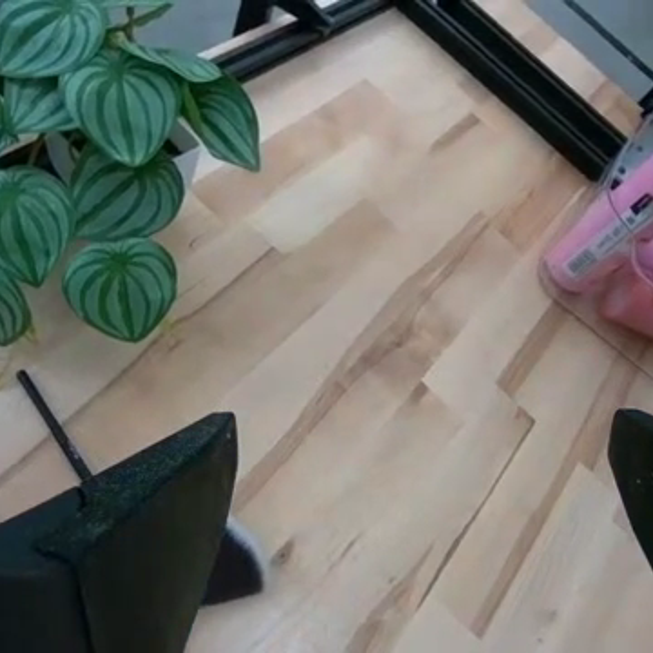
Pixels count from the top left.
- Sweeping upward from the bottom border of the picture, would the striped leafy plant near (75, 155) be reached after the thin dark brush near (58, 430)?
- Yes
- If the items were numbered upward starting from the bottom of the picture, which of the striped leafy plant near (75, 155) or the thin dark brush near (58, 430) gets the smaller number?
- The thin dark brush
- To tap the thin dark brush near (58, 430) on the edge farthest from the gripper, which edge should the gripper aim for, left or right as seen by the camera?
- Left
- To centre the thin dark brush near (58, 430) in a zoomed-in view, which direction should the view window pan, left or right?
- Left
